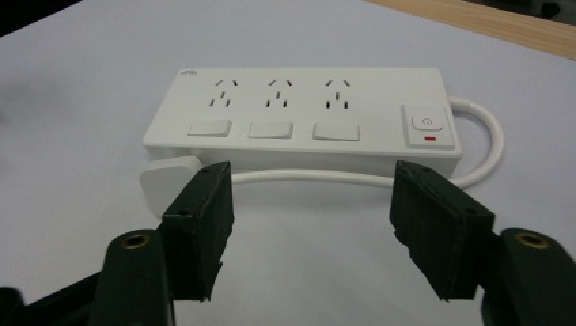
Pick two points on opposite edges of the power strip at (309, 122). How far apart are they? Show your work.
True span ≈ 21.0 cm
Edges: (152, 122), (453, 122)
Span in pixels = 453 − 152 = 301 px
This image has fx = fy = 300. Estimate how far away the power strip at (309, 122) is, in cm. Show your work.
Distance = focal length × true span / span in pixels = 300 × 21.0 / 301 = 20.9 cm
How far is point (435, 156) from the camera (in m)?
0.18
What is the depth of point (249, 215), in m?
0.20
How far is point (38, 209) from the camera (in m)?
0.21
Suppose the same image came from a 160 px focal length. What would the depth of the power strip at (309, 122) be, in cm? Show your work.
Distance = focal length × true span / span in pixels = 160 × 21.0 / 301 = 11.2 cm
